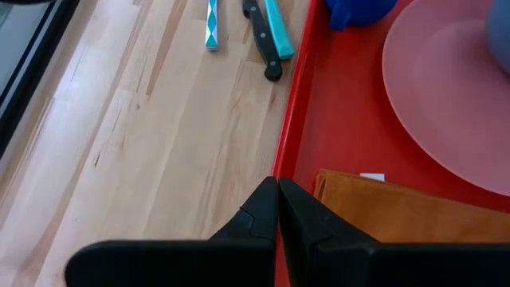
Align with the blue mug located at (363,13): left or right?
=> right
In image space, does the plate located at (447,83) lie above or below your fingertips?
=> above
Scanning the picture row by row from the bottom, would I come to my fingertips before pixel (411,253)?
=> no
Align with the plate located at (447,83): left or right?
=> right
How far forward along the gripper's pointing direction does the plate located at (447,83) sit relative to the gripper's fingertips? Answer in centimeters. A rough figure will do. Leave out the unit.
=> 19
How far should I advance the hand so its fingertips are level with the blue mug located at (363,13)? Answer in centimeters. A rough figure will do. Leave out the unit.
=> 22
